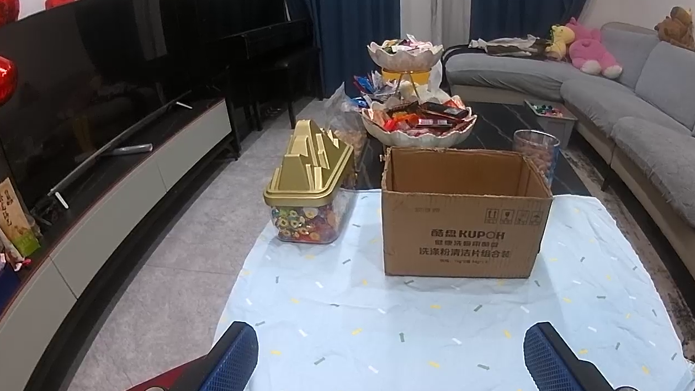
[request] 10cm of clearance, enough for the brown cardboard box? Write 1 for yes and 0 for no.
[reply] 0
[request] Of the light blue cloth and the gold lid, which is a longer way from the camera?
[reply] The gold lid is deeper.
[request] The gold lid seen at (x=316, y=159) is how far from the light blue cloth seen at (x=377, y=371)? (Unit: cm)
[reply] ~35.8cm
